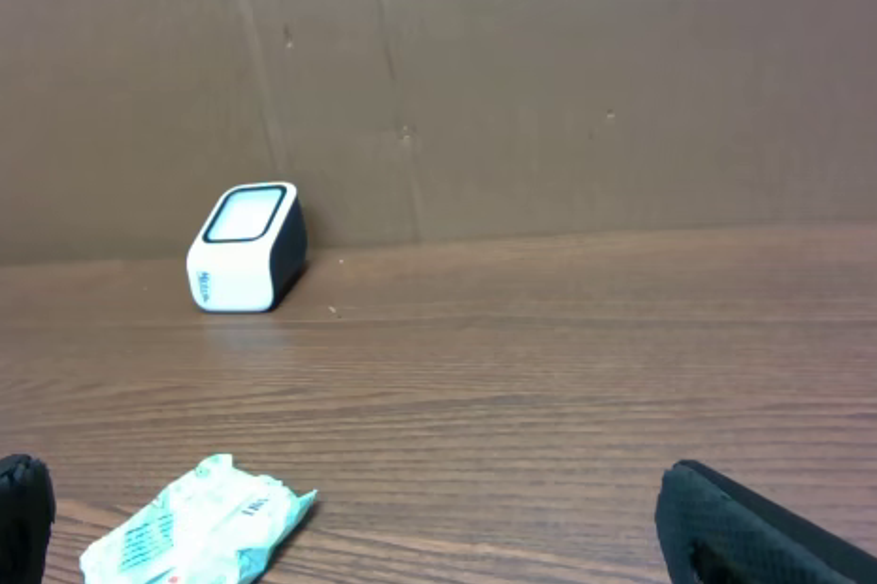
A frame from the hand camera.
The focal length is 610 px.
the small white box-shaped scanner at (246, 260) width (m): 0.113
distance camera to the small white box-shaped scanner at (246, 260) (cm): 56.1
